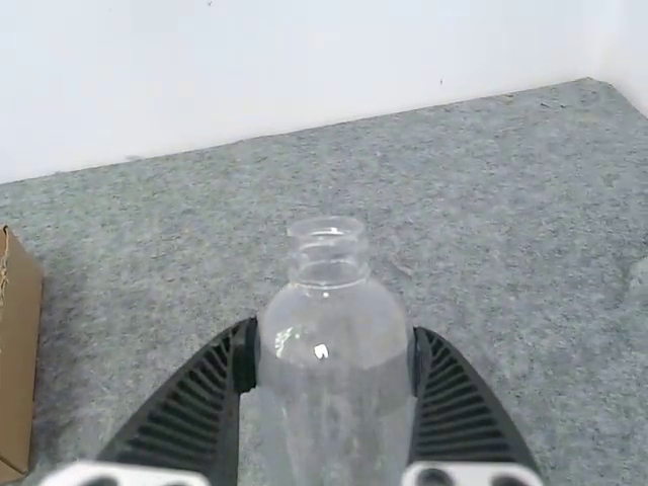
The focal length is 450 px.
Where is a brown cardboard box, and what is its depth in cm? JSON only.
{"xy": [21, 277], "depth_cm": 30.4}
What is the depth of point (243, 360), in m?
0.114
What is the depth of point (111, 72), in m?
0.393
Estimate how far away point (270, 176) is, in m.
0.419
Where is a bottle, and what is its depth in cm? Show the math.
Location: (334, 361)
Edges: (258, 351), (411, 351)
Size in pixels = 411 - 258 = 153 px
True size ~ 4.1 cm
Depth = focal length * true size / size in pixels = 450 * 4.1 / 153 = 12.1 cm
